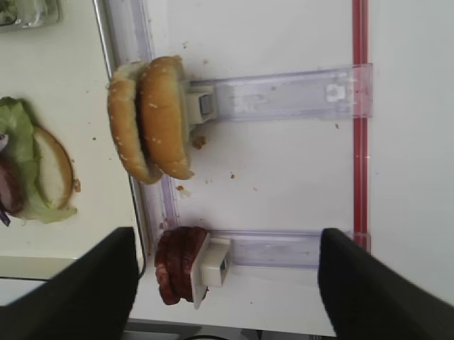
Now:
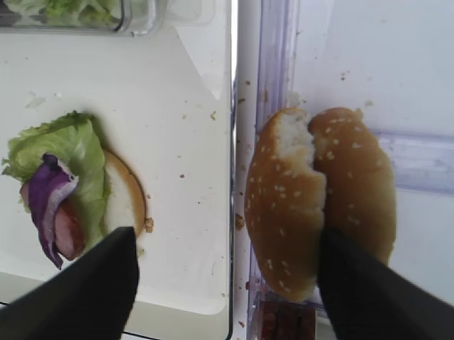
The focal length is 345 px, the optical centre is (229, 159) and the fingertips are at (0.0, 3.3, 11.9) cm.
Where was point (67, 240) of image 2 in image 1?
[6, 190]
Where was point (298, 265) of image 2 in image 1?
[124, 136]
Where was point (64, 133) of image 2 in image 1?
[1, 112]
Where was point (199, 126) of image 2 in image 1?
[98, 96]
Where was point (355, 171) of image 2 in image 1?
[152, 76]
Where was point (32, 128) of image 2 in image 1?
out of view
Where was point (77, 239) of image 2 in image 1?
[13, 188]
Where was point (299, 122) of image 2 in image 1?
[134, 64]
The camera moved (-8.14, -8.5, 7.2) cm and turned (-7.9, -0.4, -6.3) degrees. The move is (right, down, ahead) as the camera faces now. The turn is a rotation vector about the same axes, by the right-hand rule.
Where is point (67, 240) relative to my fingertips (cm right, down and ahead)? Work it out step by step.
Match in image 1: (6, 190)
Lens distortion: small
With the camera's turn undone = (6, 190) rotated by (7.9, 0.4, 6.3) degrees = (10, 118)
Disparity in y = 118 - 240 = -122 px
Pixels from centre = 118 - 159 = -41 px
Depth = (focal length * move down - pixels from centre * move ahead) / disparity = (345 * (-8.5) - (-41) * 7.2) / (-122) = (-2932.5 - (-295.2)) / (-122) = -2637.3 / (-122) = 21.6 cm
Right of the camera: about -10.0 cm
Down from the camera: about 5.0 cm
From the fingertips = (right, down, depth) - fingertips = (-10.0, 5.0, 21.6) - (0.0, 3.3, 11.9) = (-10.0, 1.7, 9.7) cm
If I closed now, would that point be between the fingertips? no
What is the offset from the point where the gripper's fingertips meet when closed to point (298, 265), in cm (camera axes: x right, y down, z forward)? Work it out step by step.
Match in image 1: (124, 136)
Lens distortion: small
With the camera's turn undone = (124, 136) rotated by (7.9, 0.4, 6.3) degrees = (130, 76)
Disparity in y = 76 - 265 = -189 px
Pixels from centre = 76 - 159 = -83 px
Depth = (focal length * move down - pixels from centre * move ahead) / disparity = (345 * (-8.5) - (-83) * 7.2) / (-189) = (-2932.5 - (-597.6)) / (-189) = -2334.9 / (-189) = 12.4 cm
Right of the camera = (x - centre x) * depth / focal length = (298 - 229) * 12.4 / 345 = 2.5 cm
Down from the camera = (y - centre y) * depth / focal length = (265 - 159) * 12.4 / 345 = 3.8 cm
From the fingertips = (right, down, depth) - fingertips = (2.5, 3.8, 12.4) - (0.0, 3.3, 11.9) = (2.5, 0.5, 0.5) cm
If I closed now, would that point be between the fingertips? maybe
